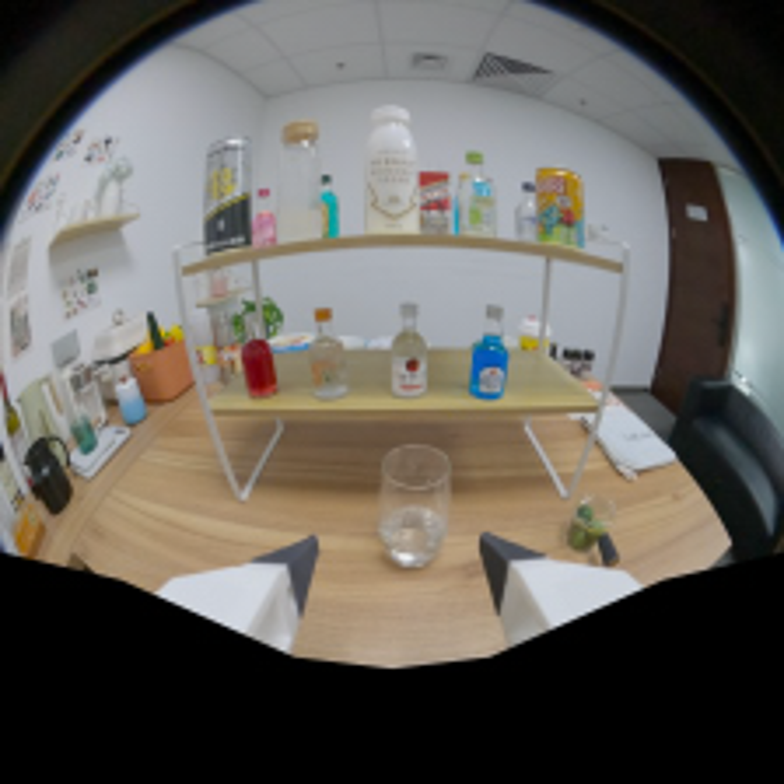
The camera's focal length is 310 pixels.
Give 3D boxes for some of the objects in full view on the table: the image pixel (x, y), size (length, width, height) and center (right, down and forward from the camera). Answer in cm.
1. clear drinking glass: [414, 481]; [6.6, 6.5, 13.5]; [2.2, 12.8, 29.3] cm

